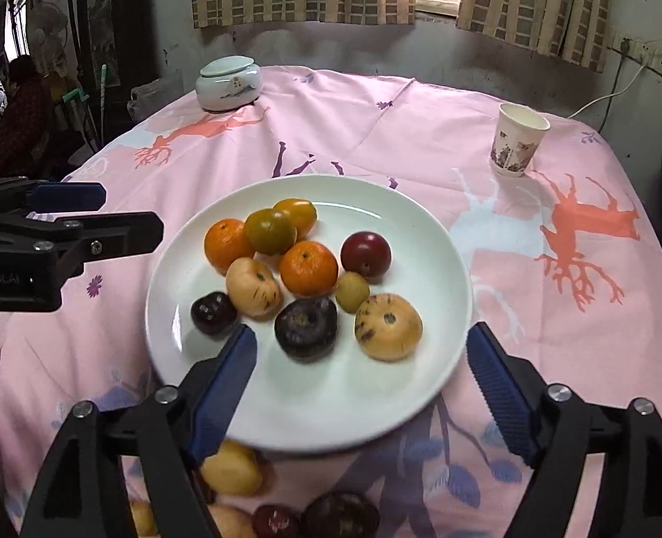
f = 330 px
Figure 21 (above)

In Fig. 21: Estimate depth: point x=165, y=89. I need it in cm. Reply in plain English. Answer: Around 93.7 cm.
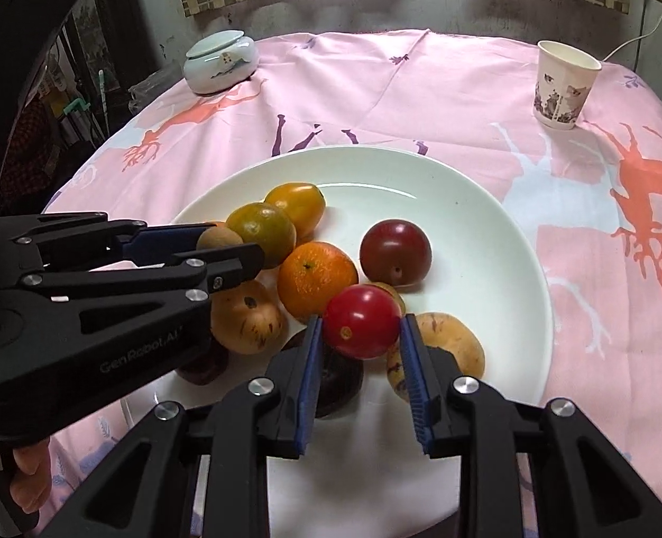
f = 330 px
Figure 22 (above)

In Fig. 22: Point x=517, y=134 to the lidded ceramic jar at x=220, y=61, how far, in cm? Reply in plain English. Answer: They're about 44.8 cm apart.
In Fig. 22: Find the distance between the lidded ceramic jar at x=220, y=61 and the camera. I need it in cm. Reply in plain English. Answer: 42.5 cm or so.
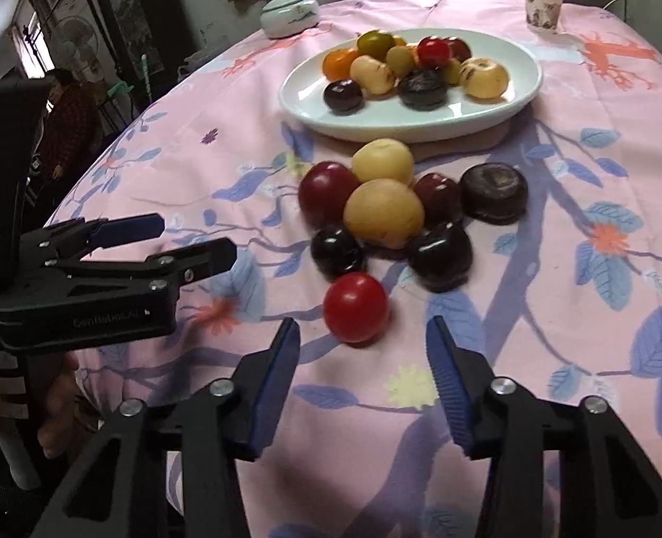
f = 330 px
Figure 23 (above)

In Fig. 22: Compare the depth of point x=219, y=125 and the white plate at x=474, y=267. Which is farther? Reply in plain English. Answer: Point x=219, y=125, by depth.
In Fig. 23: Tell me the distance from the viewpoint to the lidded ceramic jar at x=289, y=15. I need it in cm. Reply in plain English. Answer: Somewhere near 52.7 cm.
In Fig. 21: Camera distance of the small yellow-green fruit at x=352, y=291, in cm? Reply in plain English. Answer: That's 23.8 cm.
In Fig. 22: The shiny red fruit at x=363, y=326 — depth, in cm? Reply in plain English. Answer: It's about 11.4 cm away.
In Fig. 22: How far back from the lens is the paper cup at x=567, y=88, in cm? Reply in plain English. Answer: Maybe 21.6 cm.
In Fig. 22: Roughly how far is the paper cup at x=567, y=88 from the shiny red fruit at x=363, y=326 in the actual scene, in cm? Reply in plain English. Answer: Around 30.6 cm.
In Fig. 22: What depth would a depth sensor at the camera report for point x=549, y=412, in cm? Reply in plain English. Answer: Close to 5.9 cm.
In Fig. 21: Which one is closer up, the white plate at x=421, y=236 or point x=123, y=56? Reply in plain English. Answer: Going with the white plate at x=421, y=236.
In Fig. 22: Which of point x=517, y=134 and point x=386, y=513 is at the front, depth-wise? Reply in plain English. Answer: The nearer one is point x=386, y=513.
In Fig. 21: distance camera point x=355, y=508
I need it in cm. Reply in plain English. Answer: I'd say 15.0 cm.
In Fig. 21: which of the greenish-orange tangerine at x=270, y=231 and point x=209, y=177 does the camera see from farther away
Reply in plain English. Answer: Point x=209, y=177 is the more distant one.
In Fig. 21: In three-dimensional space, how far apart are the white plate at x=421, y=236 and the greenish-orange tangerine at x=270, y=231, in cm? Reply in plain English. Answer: 12.9 cm or so.
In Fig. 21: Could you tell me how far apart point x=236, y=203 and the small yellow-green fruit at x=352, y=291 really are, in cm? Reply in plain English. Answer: 15.6 cm
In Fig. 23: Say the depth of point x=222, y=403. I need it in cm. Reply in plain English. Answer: About 7.4 cm.
